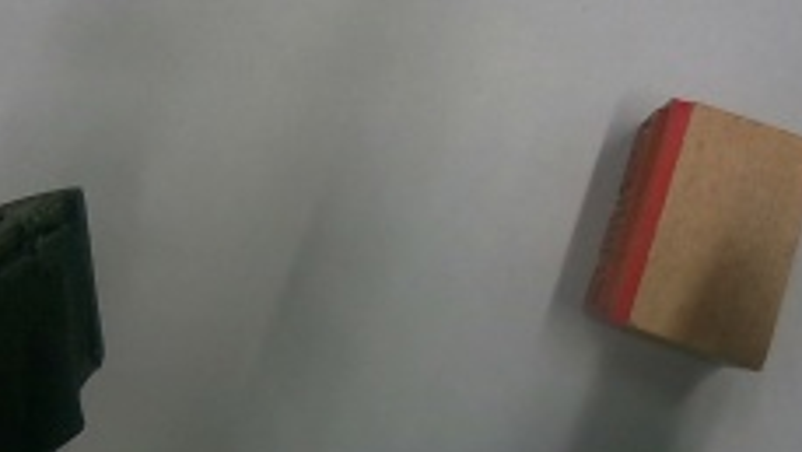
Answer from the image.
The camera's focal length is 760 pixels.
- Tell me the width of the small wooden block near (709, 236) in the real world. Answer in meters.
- 0.026 m
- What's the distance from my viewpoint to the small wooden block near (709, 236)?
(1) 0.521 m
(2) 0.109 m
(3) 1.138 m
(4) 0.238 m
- 2
